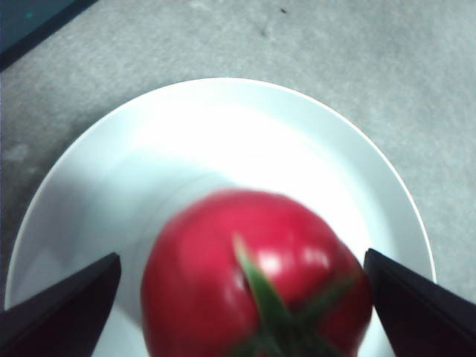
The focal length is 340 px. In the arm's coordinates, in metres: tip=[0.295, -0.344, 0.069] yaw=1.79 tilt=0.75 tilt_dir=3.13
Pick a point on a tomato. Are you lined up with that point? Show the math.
Tomato: at (245, 297)
Spot straight below the gripper: (246, 260)
Offset right in the image ≈ -0.007 m
Offset up in the image ≈ -0.014 m
Image right, in the arm's axes = (cos(yaw), sin(yaw)) = (cos(1.79), sin(1.79)) = (-0.217, 0.976)
Image up, in the arm's axes = (-sin(yaw), cos(yaw)) = (-0.976, -0.217)
Move = offset right × image right + offset up × image up = -0.007 × (-0.217, 0.976) + (-0.014) × (-0.976, -0.217) = (0.015, -0.004) m
Target = tip + move = (0.295, -0.344) + (0.015, -0.004) = (0.310, -0.348) m
Length of the move = √(0.015² + (-0.004)²) = 0.016 m
Lined up (within 0.02 m)? 0.016 < 0.02, so yes
